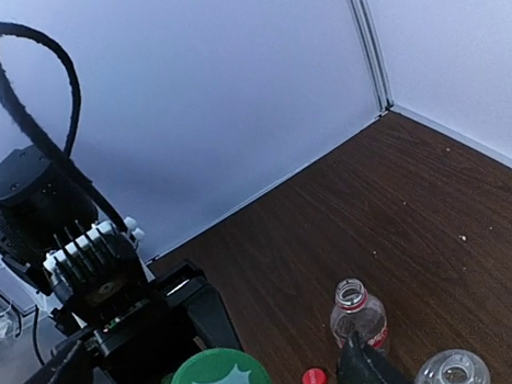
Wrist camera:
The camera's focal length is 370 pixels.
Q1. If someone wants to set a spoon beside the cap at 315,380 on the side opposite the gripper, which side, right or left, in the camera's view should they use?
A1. right

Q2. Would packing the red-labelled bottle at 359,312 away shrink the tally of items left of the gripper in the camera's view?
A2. no

